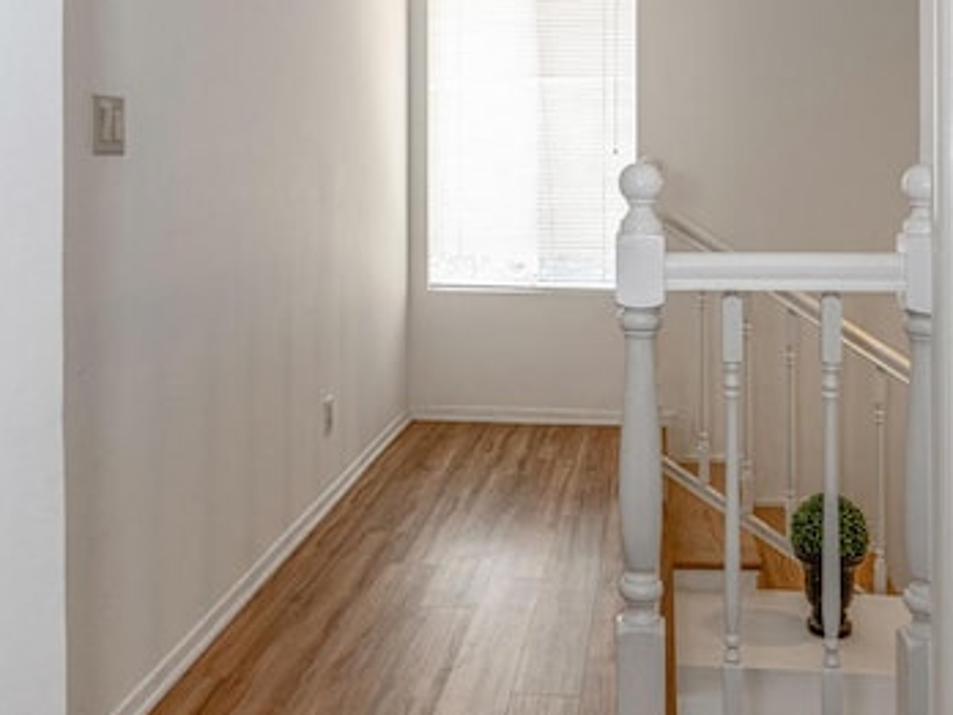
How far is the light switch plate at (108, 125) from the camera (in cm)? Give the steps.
Edges: (108, 95), (108, 156)
Physical span ≈ 12.2 cm
Span in the image = 156 - 95 = 61 px
Focal length ≈ 1150 px
Distance from the camera = focal length · physical span / span in the image = 1150 · 12.2 / 61 = 230.0 cm
